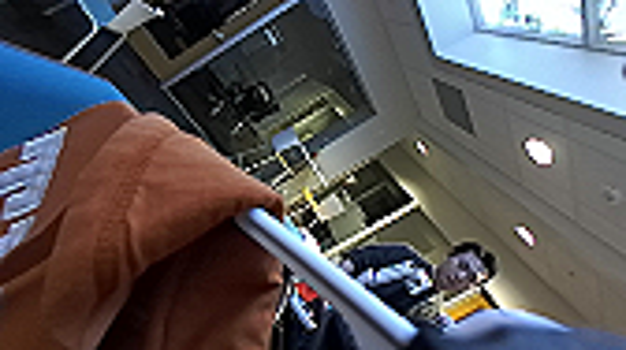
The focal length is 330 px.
Query: Estimate the distance between the camera and the surface at (489, 35). A rough figure will do.
Result: about 325 cm
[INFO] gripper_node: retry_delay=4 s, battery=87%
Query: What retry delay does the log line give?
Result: 4 s
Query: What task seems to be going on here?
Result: Clothing seems to be being handled or hung up by a pale bar.
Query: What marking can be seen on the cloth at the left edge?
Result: Pale, letter-like shapes
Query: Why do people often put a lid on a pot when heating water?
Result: A lid keeps heat in, so the water boils sooner.
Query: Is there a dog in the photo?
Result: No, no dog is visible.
